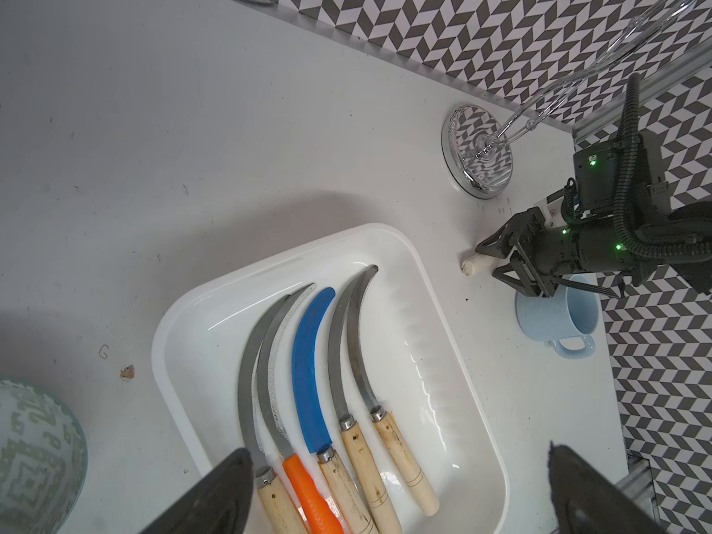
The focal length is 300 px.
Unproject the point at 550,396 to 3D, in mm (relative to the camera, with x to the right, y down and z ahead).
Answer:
(337, 210, 478)

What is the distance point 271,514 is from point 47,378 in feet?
0.687

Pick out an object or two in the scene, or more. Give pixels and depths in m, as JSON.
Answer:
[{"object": "white storage box", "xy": [442, 370], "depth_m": 0.357}, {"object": "light blue mug", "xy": [557, 314], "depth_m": 0.410}]

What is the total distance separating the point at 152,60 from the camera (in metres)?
0.325

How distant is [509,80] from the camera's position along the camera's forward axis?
527 millimetres

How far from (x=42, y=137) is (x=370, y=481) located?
41.8 centimetres

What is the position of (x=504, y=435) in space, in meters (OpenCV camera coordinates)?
(0.229, 0.244, 0.429)

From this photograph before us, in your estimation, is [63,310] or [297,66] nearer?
[63,310]

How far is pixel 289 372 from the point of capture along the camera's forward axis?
323mm

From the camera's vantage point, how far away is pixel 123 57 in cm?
31.6

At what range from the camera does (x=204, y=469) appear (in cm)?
21.4

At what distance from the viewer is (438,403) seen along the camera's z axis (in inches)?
15.02

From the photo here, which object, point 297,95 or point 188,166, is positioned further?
point 297,95

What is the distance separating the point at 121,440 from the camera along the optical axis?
0.840 ft

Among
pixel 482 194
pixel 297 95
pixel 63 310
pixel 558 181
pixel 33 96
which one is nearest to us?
pixel 63 310

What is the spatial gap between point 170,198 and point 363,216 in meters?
0.205

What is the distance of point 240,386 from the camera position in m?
0.298

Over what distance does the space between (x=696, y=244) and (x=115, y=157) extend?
1.640 feet
